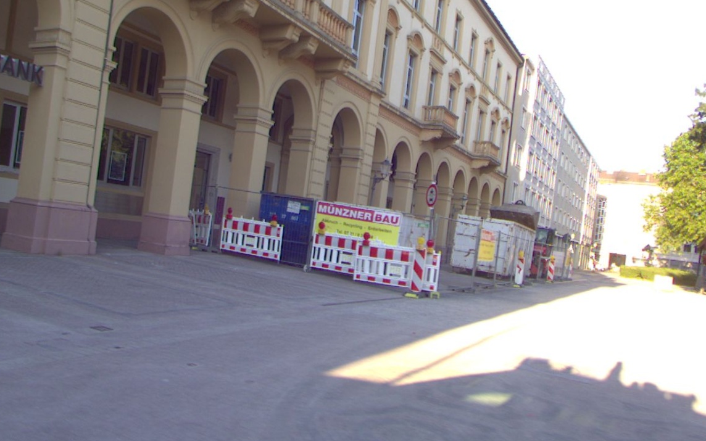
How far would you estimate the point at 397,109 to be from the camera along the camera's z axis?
2889 centimetres

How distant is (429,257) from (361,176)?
1038 centimetres

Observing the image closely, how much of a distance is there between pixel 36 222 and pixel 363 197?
48.9ft

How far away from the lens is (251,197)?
18.7 meters

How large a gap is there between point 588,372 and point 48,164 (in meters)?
10.8

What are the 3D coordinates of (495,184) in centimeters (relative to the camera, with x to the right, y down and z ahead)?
(1069, -264, 4677)

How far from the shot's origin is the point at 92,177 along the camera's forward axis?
43.9 ft

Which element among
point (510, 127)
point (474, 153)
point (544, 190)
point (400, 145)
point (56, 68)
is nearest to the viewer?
point (56, 68)

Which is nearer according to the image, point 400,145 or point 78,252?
point 78,252

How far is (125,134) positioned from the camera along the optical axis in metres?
21.4

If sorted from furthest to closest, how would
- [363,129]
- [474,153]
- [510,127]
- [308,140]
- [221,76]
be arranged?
1. [510,127]
2. [474,153]
3. [363,129]
4. [221,76]
5. [308,140]

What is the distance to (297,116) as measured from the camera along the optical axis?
71.5ft

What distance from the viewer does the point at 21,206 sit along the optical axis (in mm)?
12436

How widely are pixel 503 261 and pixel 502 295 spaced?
9406 mm

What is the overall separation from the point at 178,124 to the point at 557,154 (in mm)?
56076

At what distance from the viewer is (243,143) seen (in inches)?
740

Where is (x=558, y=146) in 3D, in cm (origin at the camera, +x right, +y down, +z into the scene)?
(2150, -746, 6530)

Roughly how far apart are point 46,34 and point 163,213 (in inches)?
199

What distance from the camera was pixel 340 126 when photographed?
25.9 meters

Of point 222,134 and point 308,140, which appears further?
point 222,134

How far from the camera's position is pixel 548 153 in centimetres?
6068

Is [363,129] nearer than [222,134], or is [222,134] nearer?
[222,134]

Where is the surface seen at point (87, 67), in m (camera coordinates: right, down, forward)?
(-5.73, -3.19, 12.89)
